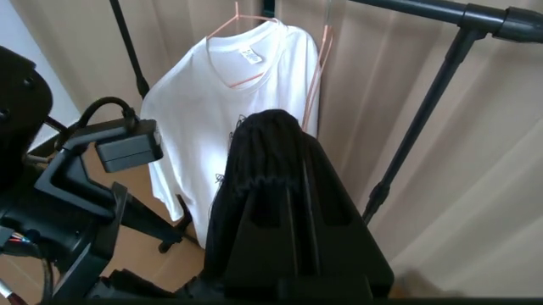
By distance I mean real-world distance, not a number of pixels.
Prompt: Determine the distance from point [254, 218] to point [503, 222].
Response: 90 centimetres

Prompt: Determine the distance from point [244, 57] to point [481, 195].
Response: 69 centimetres

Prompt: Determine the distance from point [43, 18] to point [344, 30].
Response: 126 centimetres

